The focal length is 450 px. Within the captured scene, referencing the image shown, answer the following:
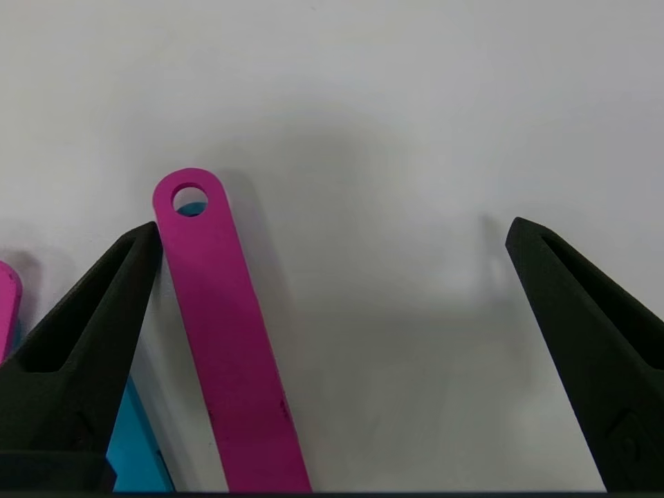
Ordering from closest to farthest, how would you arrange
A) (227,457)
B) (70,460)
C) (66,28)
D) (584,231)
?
(70,460), (227,457), (66,28), (584,231)

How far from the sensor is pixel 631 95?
174mm

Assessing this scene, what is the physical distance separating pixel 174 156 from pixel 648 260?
0.16 meters

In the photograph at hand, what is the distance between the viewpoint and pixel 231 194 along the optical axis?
0.14 meters

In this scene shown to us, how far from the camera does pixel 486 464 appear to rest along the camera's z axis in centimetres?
13.4

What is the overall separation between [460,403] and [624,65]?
0.464 ft

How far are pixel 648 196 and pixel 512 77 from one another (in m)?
0.06

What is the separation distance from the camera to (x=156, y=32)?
14.1cm

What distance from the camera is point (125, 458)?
0.11 metres

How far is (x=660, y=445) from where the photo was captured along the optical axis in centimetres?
7.5

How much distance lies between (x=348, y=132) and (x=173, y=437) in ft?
0.35

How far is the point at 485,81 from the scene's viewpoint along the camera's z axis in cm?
16.3

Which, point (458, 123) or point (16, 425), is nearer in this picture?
point (16, 425)

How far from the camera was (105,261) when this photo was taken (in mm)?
100

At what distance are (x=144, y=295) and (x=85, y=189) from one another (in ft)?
0.14

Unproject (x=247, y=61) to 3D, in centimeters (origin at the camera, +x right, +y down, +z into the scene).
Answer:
(-2.8, -6.1, 14.6)

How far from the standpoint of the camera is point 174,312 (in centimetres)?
12.5

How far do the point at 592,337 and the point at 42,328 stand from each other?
107 mm

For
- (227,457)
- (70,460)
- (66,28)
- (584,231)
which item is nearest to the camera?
(70,460)

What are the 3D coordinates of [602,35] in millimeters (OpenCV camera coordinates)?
(102, -81, 178)

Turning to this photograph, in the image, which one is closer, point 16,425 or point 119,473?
point 16,425

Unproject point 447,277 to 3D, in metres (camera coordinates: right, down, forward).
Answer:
(0.036, 0.009, 0.144)
